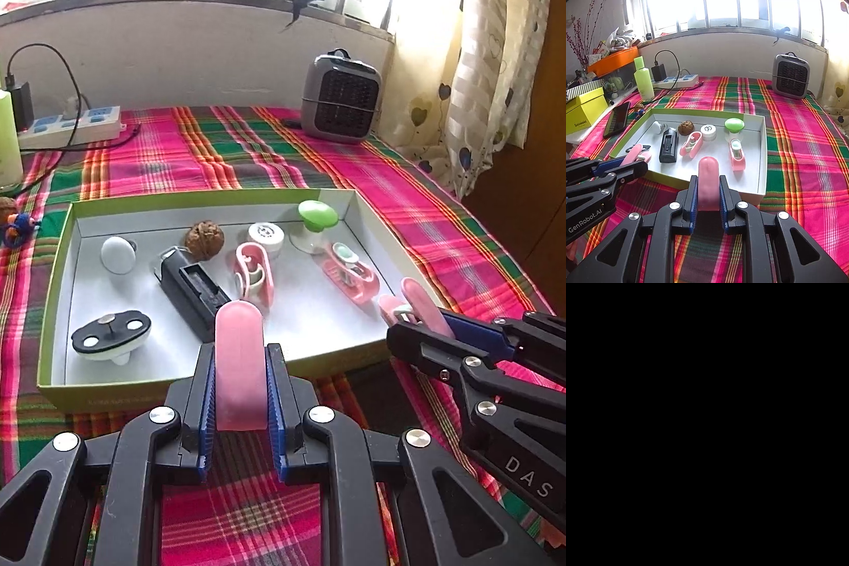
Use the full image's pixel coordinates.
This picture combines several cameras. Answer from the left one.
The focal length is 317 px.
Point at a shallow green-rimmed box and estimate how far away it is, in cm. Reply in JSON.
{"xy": [52, 304], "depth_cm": 15.4}
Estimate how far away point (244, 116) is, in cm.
47.2
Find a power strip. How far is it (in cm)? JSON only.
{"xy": [69, 127], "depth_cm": 33.7}
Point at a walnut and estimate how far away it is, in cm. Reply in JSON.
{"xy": [204, 240], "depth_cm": 21.5}
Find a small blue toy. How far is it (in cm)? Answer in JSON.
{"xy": [17, 228], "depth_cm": 21.2}
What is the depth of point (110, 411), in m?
0.144
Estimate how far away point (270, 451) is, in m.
0.145
